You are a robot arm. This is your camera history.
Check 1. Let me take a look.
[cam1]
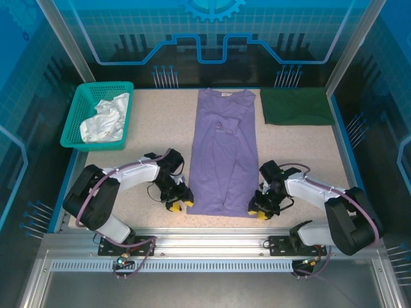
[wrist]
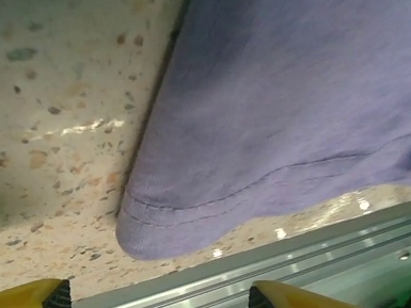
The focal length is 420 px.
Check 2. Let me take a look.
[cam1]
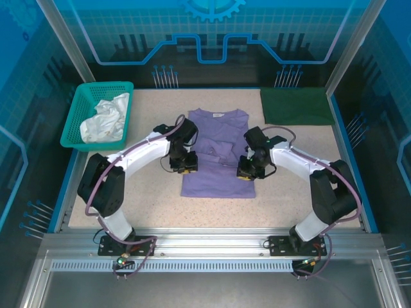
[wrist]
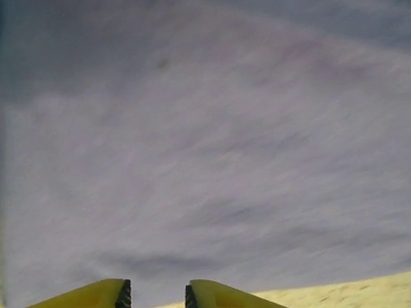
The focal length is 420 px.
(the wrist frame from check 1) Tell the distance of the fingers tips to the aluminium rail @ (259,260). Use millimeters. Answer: 117
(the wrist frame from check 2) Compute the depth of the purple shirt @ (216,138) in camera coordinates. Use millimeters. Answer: 167
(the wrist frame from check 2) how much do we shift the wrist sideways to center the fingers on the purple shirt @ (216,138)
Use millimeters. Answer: right by 23
